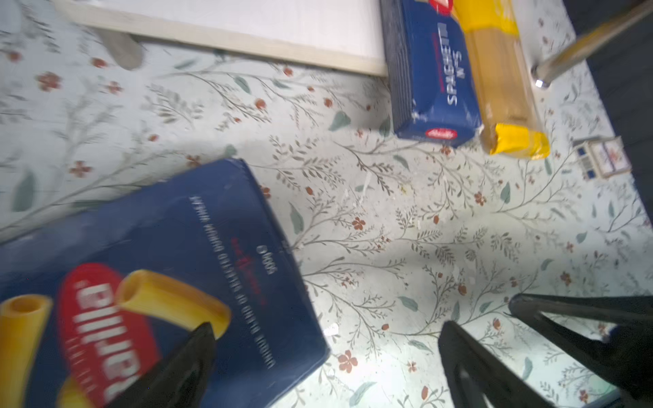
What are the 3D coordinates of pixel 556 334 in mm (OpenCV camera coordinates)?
(158, 84, 157)

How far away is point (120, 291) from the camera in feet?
0.415

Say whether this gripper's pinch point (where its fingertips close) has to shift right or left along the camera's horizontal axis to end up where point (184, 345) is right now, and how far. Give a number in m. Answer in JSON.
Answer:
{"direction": "left", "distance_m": 0.048}

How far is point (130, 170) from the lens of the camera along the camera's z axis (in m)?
0.199

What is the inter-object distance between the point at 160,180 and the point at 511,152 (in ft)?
1.069

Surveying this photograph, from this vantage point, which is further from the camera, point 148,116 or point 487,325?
point 487,325

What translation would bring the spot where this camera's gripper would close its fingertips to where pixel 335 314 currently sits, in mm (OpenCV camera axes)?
(9, 49, 127)

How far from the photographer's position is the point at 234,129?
232mm

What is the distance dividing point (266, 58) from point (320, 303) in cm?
25.4

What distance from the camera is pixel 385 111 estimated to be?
0.292m

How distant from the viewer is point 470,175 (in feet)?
1.014

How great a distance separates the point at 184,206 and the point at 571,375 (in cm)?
46.1

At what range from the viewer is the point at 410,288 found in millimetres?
248

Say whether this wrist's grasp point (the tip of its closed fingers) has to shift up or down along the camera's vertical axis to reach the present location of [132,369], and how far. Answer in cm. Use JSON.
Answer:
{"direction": "down", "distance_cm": 3.0}

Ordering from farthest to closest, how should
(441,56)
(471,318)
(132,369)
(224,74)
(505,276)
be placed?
1. (505,276)
2. (471,318)
3. (224,74)
4. (441,56)
5. (132,369)

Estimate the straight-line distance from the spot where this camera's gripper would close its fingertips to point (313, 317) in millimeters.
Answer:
55

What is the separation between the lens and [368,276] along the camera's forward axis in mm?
238

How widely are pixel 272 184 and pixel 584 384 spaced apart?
44.5 cm

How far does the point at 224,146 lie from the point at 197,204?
98 mm

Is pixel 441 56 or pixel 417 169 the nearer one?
pixel 441 56

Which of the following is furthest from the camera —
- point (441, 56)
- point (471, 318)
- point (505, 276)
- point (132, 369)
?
point (505, 276)

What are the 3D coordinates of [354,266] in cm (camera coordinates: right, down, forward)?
(2.8, 6.0, 23.6)

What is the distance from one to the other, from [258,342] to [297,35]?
22.3cm

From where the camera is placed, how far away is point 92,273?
0.125m

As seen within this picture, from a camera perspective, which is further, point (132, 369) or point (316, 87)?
point (316, 87)

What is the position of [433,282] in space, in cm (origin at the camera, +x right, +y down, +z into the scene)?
(12.0, 8.3, 25.8)

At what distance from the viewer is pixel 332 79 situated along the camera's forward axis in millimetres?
279
